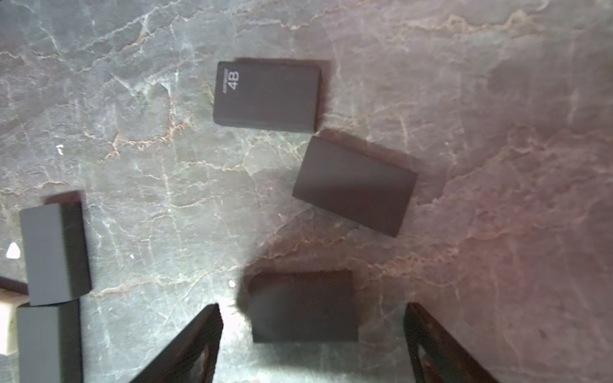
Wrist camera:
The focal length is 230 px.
depth of point (528,260)	9.0 centimetres
direct distance the dark eraser at (302,307)–point (437,34)	11.9 centimetres
point-to-point distance point (528,260)–point (131,204)	17.9 centimetres
est. distance point (300,273) to point (48,294)	12.2 centimetres
